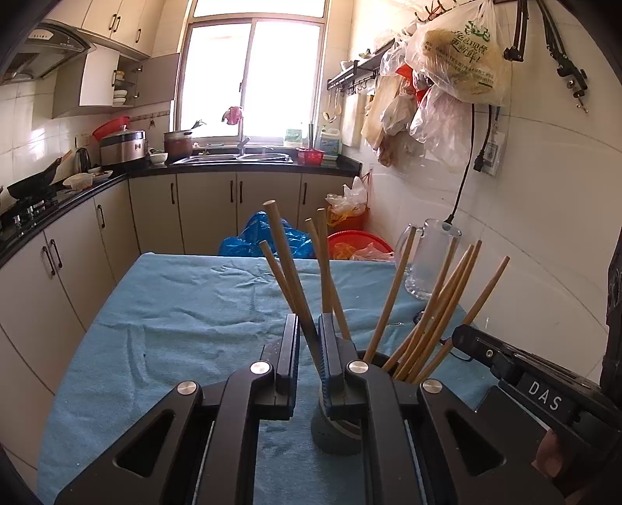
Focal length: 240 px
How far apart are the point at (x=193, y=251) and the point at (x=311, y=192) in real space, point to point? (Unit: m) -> 0.84
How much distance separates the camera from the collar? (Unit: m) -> can't see any collar
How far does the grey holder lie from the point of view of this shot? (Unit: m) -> 0.16
